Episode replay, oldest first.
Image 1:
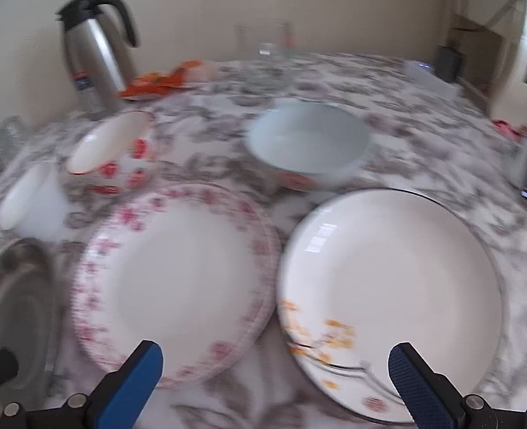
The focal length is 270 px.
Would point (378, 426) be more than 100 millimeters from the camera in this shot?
Yes.
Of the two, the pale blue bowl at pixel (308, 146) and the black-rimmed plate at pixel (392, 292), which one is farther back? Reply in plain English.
The pale blue bowl is deeper.
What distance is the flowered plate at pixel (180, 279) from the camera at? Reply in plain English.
Roughly 211 millimeters.
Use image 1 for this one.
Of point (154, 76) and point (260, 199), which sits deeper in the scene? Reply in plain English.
That's point (154, 76).
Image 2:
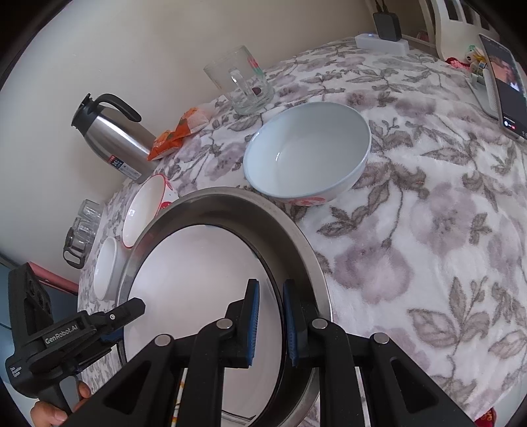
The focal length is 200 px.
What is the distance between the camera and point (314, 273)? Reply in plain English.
That's 108 millimeters.
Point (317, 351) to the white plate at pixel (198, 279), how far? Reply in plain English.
Straight line: 130 millimeters.
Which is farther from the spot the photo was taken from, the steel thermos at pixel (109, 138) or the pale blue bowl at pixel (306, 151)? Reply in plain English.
Farther: the steel thermos
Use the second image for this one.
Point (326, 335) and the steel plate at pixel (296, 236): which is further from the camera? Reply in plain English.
The steel plate at pixel (296, 236).
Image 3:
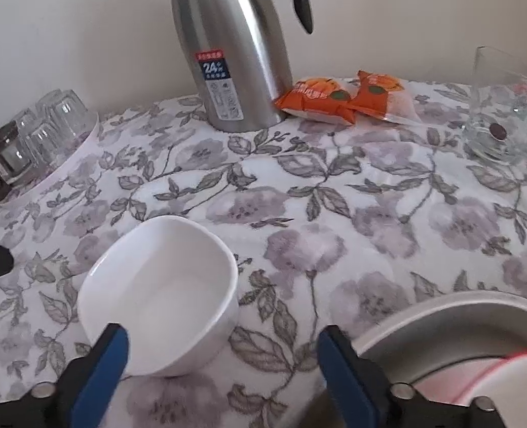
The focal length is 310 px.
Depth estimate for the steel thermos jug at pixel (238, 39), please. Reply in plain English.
I'd estimate 311 millimeters.
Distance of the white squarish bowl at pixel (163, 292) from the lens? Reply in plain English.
252 millimeters.
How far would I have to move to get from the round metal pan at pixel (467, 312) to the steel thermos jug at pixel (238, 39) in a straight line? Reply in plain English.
I'd say 331 millimeters.
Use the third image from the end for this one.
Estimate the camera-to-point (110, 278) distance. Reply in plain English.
218 millimeters, roughly.
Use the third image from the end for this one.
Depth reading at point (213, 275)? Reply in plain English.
Somewhere near 210 millimeters.
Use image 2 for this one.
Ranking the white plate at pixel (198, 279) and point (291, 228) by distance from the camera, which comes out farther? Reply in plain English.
My answer is the white plate at pixel (198, 279).
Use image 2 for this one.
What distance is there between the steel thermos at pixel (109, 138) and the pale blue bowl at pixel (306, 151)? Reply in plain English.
I'd say 440 millimeters.
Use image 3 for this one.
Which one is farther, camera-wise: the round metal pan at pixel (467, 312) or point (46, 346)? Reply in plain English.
Point (46, 346) is farther.
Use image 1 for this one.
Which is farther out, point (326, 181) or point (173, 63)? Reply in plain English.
Point (173, 63) is further.
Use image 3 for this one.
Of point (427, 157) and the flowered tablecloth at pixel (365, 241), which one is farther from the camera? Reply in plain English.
Point (427, 157) is further away.
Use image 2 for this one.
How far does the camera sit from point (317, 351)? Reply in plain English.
65 millimeters.
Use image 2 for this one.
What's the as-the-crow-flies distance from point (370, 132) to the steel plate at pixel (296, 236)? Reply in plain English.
Just about 100 millimeters.
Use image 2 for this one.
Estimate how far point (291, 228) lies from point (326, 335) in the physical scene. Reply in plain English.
I'd say 70 millimeters.
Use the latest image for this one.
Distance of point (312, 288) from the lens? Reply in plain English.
Somewhere near 235 millimeters.
